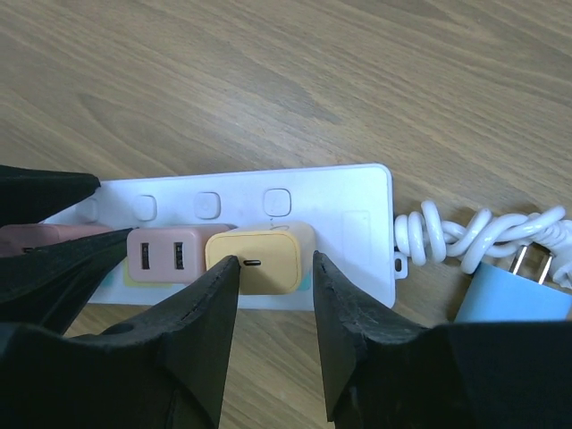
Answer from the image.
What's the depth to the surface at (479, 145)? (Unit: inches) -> 8.0 inches.
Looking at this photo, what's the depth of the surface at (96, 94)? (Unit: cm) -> 25.6 centimetres.
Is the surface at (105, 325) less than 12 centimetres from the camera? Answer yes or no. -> No.
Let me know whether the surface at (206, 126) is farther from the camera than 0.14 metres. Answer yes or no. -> Yes.
